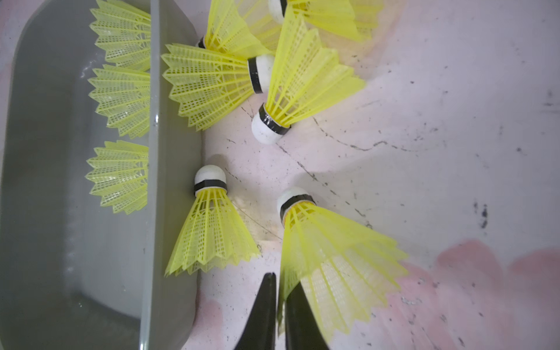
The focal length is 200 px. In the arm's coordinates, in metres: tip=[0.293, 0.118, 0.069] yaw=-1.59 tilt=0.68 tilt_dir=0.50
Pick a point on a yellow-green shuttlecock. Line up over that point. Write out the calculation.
Yellow-green shuttlecock: pixel (121, 26)
Spot straight below the gripper: (306, 252)
Gap right in the image ≈ -0.155 m
Gap up in the image ≈ 0.179 m
Image right, in the arm's axes = (cos(yaw), sin(yaw)) = (cos(-1.59), sin(-1.59)) = (-0.019, -1.000)
Image up, in the arm's axes = (-sin(yaw), cos(yaw)) = (1.000, -0.019)
Move = gap right × image right + gap up × image up = -0.155 × (-0.019, -1.000) + 0.179 × (1.000, -0.019) = (0.182, 0.152) m
New position = tip + move = (0.293, 0.118) + (0.182, 0.152) = (0.475, 0.270) m
Length of the move = √(0.182² + 0.152²) = 0.237 m
Lined up already (within 0.02 m)? 0.237 ≥ 0.02, so no
